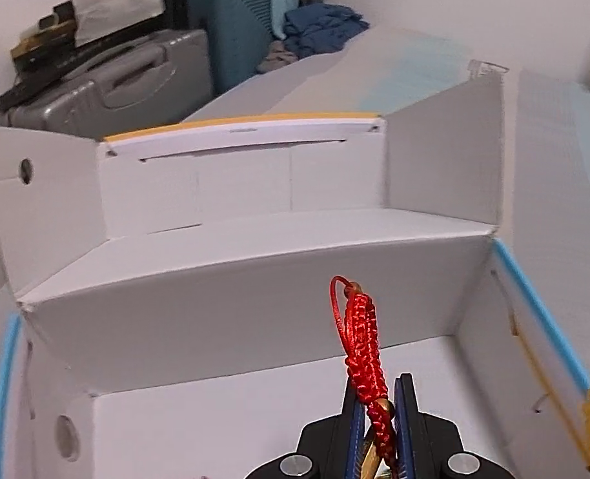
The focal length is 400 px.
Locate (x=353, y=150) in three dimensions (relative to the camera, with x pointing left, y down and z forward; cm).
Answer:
(-6.6, -10.7, 46.2)

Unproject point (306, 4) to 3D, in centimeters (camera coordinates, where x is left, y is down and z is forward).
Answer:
(0.3, -72.1, 106.6)

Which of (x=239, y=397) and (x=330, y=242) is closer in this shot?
(x=330, y=242)

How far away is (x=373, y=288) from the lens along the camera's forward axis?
268 millimetres

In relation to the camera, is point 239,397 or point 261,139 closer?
point 239,397

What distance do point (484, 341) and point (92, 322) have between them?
0.287 meters

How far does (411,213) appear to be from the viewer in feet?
1.267

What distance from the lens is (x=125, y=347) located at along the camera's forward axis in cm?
25.9

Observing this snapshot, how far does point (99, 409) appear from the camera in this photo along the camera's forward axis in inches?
11.06

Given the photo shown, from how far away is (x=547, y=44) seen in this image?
87.9cm

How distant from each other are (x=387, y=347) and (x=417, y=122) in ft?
0.739

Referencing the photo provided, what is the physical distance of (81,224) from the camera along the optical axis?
1.167 ft

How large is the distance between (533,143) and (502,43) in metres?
0.520

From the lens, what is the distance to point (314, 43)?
0.980 m

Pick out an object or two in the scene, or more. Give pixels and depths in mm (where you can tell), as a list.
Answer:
- open white box (252, 286): 247 mm
- red braided bracelet (363, 347)

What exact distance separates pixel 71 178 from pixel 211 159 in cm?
16.0

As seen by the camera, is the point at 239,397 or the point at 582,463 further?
the point at 239,397

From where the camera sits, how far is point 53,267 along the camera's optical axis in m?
0.276
